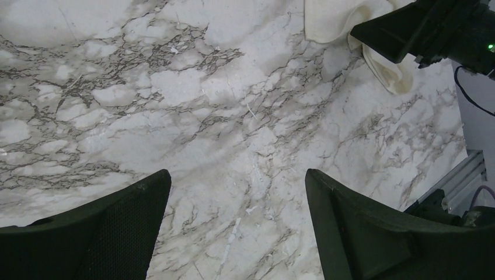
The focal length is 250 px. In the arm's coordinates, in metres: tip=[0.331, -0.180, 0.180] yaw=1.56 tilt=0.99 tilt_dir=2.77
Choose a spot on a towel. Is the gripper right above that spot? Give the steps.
Towel: at (332, 16)
Spot straight below the gripper: (173, 162)
Error right in the picture ≈ 0.252 m
Error up in the picture ≈ 0.233 m
Picture right, in the arm's axes = (cos(yaw), sin(yaw)) = (cos(1.56), sin(1.56)) = (0.011, 1.000)
Picture up, in the arm's axes = (-sin(yaw), cos(yaw)) = (-1.000, 0.011)
Move = error right * picture right + error up * picture up = 0.252 * (0.011, 1.000) + 0.233 * (-1.000, 0.011) = (-0.230, 0.255) m
Goal = tip + move = (0.331, -0.180) + (-0.230, 0.255) = (0.101, 0.075) m
Distance to move = sqrt((-0.230)^2 + 0.255^2) = 0.343 m
Lined up (within 0.02 m)? 0.343 >= 0.02, so no
